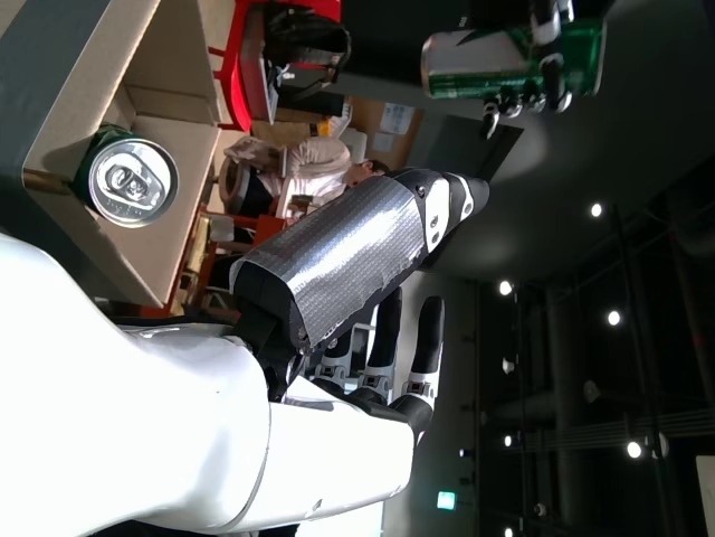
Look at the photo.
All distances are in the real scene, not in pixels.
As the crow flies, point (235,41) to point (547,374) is 5.0 metres.
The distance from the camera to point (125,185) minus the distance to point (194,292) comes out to -1.3 metres.
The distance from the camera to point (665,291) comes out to 4.2 metres.
